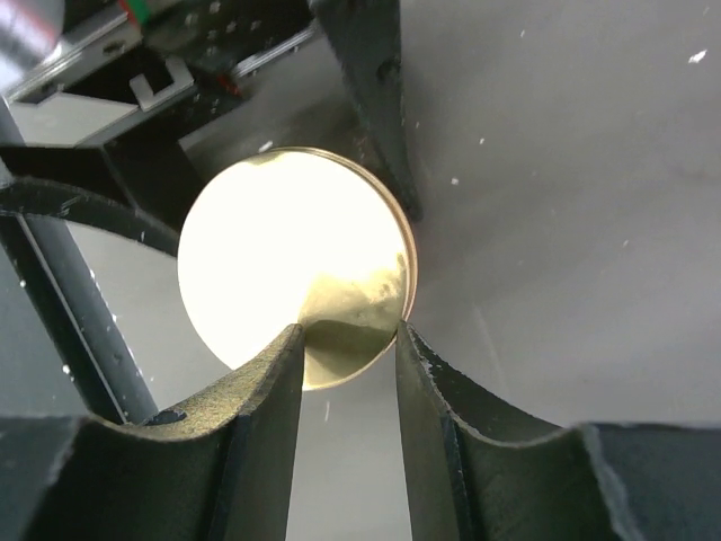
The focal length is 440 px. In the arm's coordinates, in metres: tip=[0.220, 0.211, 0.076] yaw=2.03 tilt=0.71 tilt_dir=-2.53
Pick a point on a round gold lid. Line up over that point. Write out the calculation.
Round gold lid: at (294, 237)
Where the gripper would land: (349, 334)
Gap right in the image ≈ -0.018 m
Gap up in the image ≈ 0.032 m
Image right, in the arm's axes = (cos(yaw), sin(yaw)) = (cos(2.03), sin(2.03)) = (-0.443, 0.896)
Image up, in the arm's axes = (-sin(yaw), cos(yaw)) = (-0.896, -0.443)
Move = gap right × image right + gap up × image up = -0.018 × (-0.443, 0.896) + 0.032 × (-0.896, -0.443) = (-0.021, -0.030) m
Target = tip + move = (0.220, 0.211) + (-0.021, -0.030) = (0.199, 0.181) m
Distance to move = √((-0.021)² + (-0.030)²) = 0.037 m
Lined up to begin with (within 0.02 m)? 0.037 ≥ 0.02, so no
